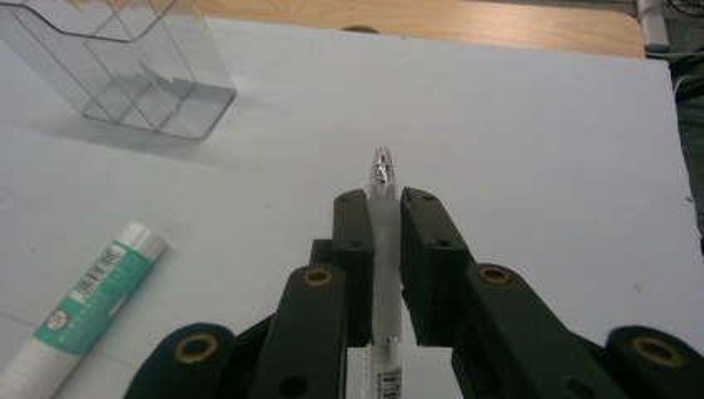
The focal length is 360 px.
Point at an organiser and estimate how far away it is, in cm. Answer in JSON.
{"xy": [123, 54], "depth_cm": 20.7}
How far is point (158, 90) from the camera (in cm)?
22.7
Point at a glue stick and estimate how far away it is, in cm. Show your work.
Location: (42, 363)
Opposite edges: (61, 301), (99, 333)
Apparent size = √((99 − 61)² + (333 − 301)²) = 50 px
Actual size ≈ 2.5 cm
Depth = focal length × actual size ÷ apparent size = 360 × 2.5 ÷ 50 = 18.0 cm
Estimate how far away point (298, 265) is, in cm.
20.9
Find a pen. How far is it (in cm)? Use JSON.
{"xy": [379, 353], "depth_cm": 9.4}
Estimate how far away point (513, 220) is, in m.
0.21
